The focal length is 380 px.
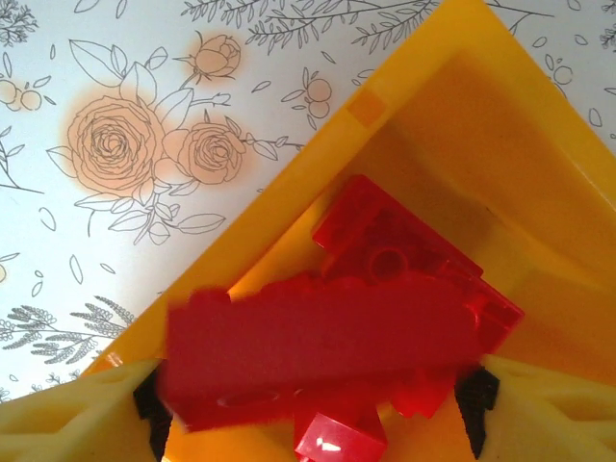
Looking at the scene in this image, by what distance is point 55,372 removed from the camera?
0.169 meters

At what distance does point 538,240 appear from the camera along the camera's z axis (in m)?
0.161

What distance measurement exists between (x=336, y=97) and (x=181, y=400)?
130mm

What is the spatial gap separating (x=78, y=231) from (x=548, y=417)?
175 millimetres

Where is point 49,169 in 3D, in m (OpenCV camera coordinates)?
(-0.112, -0.026, 0.159)

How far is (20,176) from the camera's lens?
0.158 metres

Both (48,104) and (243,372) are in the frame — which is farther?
(48,104)

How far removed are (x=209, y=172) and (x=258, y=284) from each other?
5.3 cm

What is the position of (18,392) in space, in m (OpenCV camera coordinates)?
(-0.133, 0.074, 0.169)

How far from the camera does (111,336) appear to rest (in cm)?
16.8

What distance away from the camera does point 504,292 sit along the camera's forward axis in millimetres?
172

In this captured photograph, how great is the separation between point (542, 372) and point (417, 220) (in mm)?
64

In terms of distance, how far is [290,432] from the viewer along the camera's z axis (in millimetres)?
174

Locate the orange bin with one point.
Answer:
[453, 116]

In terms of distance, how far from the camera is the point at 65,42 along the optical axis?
0.502ft

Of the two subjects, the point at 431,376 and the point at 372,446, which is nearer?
the point at 431,376

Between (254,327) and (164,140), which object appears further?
(164,140)

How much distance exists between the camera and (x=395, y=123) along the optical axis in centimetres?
15.8
